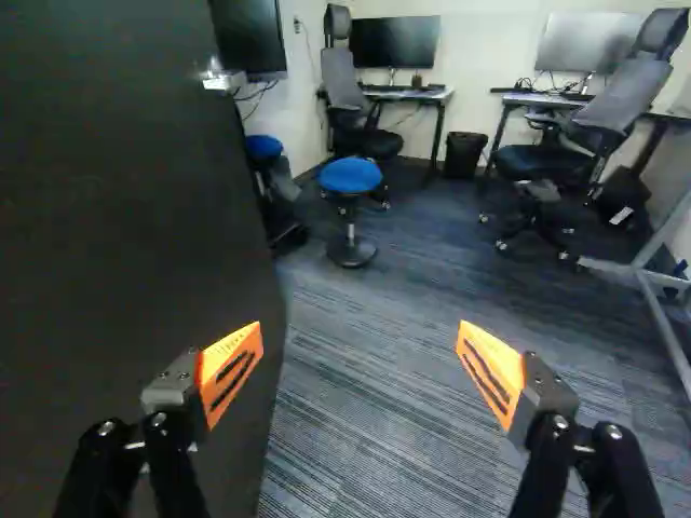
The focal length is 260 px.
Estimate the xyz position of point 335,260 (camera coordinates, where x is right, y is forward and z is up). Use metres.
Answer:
(-0.122, 1.577, 0.050)

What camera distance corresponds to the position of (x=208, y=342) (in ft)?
1.818

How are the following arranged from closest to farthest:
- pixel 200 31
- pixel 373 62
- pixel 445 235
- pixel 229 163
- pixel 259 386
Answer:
pixel 200 31
pixel 229 163
pixel 259 386
pixel 445 235
pixel 373 62

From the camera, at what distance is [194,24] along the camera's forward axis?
0.496 metres

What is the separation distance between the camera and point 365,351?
1.164 m

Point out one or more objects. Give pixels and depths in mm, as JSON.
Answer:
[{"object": "door", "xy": [119, 237], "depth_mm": 343}]

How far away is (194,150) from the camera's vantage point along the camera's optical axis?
510 mm

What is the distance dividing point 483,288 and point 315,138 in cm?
224.7

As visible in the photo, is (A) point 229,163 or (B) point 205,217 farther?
(A) point 229,163

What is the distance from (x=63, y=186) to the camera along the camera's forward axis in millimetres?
269

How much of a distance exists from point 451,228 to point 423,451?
4.920 ft

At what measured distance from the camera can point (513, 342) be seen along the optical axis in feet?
3.885

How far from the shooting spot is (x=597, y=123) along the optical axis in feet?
3.818

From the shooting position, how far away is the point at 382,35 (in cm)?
229.1

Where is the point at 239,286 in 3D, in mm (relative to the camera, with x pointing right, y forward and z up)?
(-321, 713, -49)

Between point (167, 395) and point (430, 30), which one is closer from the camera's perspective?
point (167, 395)

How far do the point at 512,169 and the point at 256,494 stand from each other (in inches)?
74.98

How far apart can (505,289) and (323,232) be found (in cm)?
124.0
